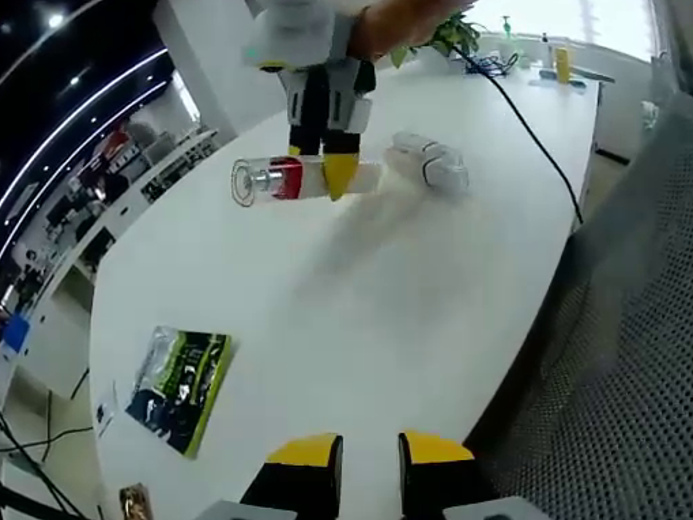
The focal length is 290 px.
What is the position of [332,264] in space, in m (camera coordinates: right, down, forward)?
(-0.012, 0.004, 0.265)

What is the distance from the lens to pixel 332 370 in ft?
0.614

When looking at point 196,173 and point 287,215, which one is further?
point 196,173

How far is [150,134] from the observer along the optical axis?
3977 millimetres

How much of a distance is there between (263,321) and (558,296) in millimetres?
245

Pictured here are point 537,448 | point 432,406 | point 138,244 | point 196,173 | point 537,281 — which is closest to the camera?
point 537,448

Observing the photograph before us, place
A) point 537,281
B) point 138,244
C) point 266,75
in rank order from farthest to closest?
point 266,75
point 138,244
point 537,281

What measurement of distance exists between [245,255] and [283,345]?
15.5cm

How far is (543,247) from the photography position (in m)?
0.199

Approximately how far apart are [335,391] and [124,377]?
30.1 cm

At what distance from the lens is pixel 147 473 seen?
163mm

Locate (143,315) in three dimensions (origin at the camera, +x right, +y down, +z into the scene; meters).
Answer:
(-0.301, 0.067, 0.342)

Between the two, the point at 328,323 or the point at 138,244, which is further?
the point at 138,244

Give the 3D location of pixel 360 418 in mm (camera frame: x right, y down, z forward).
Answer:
(7, 96, 156)

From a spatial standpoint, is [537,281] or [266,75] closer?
[537,281]

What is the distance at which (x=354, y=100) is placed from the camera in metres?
0.204

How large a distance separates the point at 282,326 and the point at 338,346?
0.190 feet

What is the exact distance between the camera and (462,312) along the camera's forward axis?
18.6cm

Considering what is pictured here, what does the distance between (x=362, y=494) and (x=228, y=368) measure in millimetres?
154

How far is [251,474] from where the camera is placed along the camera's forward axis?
147 millimetres

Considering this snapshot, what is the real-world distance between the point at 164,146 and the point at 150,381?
4.733m

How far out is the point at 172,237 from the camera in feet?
1.632

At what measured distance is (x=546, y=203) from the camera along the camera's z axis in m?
0.234
